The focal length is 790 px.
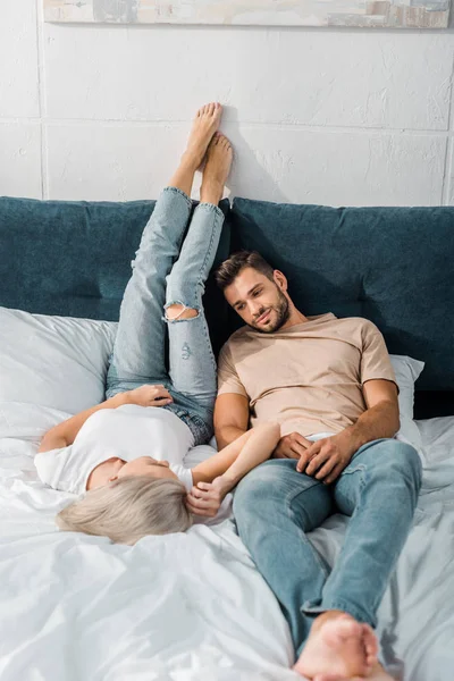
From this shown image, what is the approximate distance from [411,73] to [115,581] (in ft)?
6.08

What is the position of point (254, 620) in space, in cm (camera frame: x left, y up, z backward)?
(-5, -50, -142)

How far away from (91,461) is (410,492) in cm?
78

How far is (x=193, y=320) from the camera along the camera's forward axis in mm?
2342

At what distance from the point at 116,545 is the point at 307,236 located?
1.20 meters

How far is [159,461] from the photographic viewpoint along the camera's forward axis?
6.28 ft

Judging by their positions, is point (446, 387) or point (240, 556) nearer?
point (240, 556)

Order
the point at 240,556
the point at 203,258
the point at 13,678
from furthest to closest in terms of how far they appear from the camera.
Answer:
the point at 203,258, the point at 240,556, the point at 13,678

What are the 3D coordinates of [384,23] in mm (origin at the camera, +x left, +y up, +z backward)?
(-493, 995, -2480)

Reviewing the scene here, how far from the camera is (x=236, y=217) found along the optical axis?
2533 millimetres

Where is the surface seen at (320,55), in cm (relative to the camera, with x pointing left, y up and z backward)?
(-30, 92, -254)

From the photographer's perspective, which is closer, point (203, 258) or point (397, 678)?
point (397, 678)

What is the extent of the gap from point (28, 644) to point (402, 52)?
207 cm

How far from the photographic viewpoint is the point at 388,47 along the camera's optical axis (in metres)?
2.52

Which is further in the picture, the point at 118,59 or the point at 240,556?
the point at 118,59

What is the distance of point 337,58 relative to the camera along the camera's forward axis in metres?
2.54

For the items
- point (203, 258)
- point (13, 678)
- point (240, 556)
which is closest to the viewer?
point (13, 678)

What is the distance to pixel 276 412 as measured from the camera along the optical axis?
2.21 meters

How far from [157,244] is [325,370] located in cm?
65

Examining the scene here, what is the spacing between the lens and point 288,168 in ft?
8.64

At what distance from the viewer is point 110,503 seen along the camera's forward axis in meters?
1.69

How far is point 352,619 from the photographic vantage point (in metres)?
1.33

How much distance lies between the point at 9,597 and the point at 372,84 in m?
1.91
